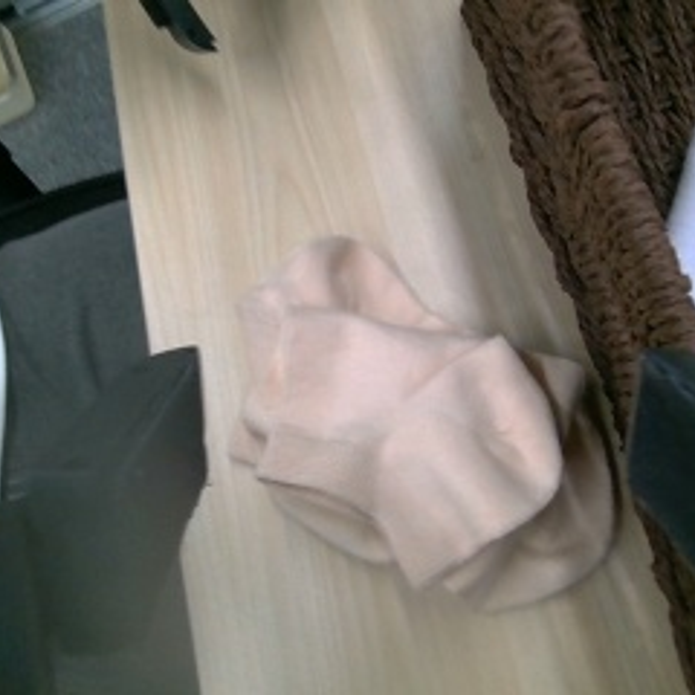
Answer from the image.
Which is further into the scene, the dark brown wicker basket or the pale pink cloth? -> The dark brown wicker basket
Is the pale pink cloth's width under 50 millimetres? Return a boolean. -> False
Please tell me how long the pale pink cloth is. Roughly is fine. Don't use digits. -> One hundred forty-seven millimetres
